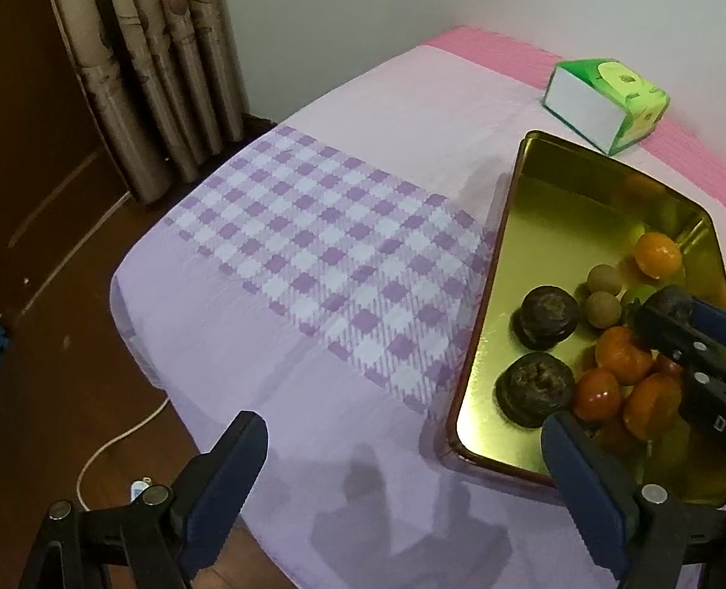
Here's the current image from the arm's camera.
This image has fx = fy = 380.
> the depth at the surface at (337, 293)? (Unit: centimetres) Leave out the unit.
23.5
> Looking at this photo, what's the depth of the surface at (107, 217)? (Unit: centimetres) Leave out the unit.
101.1
> Next, the distance between the surface at (192, 377) and the surface at (425, 281). (Unit: centimetres) Leave out the unit.
15.5
> What's the depth of the surface at (425, 281) in this frame? (Unit: centimetres) Leave out the unit.
23.6
> For this image, is the surface at (537, 440) less than 30 centimeters away from the camera? Return a boolean.
True
> Based on this photo, what's the distance between the surface at (537, 440) and the surface at (107, 217)? (Unit: centimetres) Leave out the unit.
128.7
> What's the depth of the surface at (258, 119) in this frame? (Unit: centimetres) Leave out the unit.
105.1
> Distance of the surface at (576, 66) from camera < 12 centimeters? Return a boolean.
False
